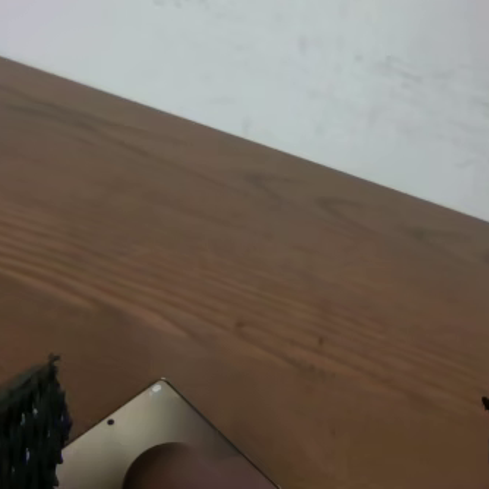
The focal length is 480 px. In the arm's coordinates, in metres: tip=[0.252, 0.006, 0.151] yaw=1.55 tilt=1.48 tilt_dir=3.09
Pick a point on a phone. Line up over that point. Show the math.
Phone: at (152, 447)
Where the gripper would land: below the image
Offset right in the image ≈ -0.020 m
Offset up in the image ≈ 0.085 m
Image right, in the arm's axes = (cos(yaw), sin(yaw)) = (cos(1.55), sin(1.55)) = (0.021, 1.000)
Image up, in the arm's axes = (-sin(yaw), cos(yaw)) = (-1.000, 0.021)
Move = offset right × image right + offset up × image up = -0.020 × (0.021, 1.000) + 0.085 × (-1.000, 0.021) = (-0.085, -0.018) m
New position = tip + move = (0.252, 0.006) + (-0.085, -0.018) = (0.167, -0.012) m
Length of the move = √((-0.085)² + (-0.018)²) = 0.087 m
Lined up to begin with (within 0.02 m)? 0.087 ≥ 0.02, so no
